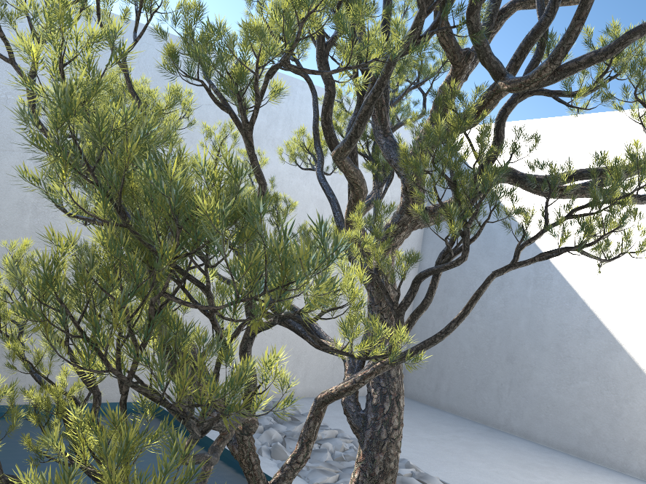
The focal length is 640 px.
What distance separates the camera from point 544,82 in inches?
61.9

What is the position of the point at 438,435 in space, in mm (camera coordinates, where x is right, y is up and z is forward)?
(926, -1548, 5067)

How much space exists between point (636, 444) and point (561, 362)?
0.83 meters

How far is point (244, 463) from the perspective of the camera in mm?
1944

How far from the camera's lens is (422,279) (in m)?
1.80

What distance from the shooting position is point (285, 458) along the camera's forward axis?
392 cm

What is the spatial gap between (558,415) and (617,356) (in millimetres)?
690

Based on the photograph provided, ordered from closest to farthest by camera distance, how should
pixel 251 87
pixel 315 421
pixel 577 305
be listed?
1. pixel 251 87
2. pixel 315 421
3. pixel 577 305

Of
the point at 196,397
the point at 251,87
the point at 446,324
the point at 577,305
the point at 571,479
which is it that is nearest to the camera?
the point at 196,397

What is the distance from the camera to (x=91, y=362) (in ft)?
2.58

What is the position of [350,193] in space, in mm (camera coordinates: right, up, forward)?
(89, 154, 2088)

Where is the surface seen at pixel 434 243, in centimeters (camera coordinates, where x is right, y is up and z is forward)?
(112, -2, 646)

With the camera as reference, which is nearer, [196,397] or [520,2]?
[196,397]

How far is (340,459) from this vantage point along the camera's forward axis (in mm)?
4091

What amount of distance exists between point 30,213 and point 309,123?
2.42 meters

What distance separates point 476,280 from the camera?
5.99 m

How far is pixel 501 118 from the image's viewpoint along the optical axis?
6.60ft

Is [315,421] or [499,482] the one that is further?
[499,482]

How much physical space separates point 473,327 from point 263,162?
3602mm

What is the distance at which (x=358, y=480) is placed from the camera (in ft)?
7.30

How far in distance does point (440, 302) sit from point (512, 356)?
0.97 meters

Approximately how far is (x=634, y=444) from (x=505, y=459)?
970 mm

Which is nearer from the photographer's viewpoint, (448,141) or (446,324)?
(448,141)
